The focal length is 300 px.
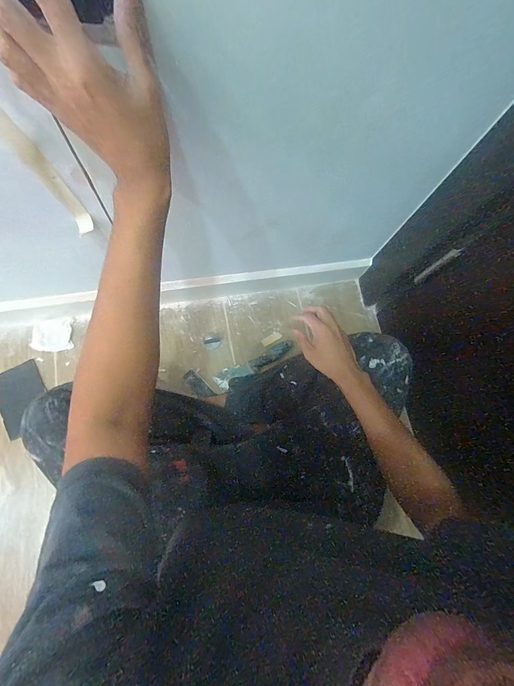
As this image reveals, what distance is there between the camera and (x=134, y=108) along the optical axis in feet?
0.857

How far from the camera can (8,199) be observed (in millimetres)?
759

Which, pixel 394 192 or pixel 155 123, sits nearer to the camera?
pixel 155 123

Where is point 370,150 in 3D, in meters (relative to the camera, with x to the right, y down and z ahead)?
(0.211, -0.357, 0.562)

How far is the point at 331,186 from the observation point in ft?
2.054

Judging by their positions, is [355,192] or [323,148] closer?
[323,148]

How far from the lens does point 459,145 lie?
480 mm

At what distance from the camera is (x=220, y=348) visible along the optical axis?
0.826 metres

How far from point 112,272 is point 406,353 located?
0.553 meters

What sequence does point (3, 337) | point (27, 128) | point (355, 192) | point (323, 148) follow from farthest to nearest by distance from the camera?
1. point (3, 337)
2. point (355, 192)
3. point (323, 148)
4. point (27, 128)

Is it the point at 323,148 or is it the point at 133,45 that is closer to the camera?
the point at 133,45

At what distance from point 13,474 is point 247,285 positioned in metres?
0.746

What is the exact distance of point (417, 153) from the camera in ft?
1.750

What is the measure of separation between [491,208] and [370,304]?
1.676ft

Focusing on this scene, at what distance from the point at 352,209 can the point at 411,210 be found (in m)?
0.120

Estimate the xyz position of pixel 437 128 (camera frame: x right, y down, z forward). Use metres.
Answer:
(0.293, -0.345, 0.488)

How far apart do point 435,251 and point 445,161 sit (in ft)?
0.517

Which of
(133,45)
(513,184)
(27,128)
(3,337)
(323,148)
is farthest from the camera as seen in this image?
(3,337)

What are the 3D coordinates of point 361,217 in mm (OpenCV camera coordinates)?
(239, -286, 688)

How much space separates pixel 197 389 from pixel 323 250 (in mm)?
486

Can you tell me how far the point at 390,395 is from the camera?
58.0 centimetres

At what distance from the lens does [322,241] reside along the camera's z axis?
75.7 centimetres

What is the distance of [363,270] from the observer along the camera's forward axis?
903mm
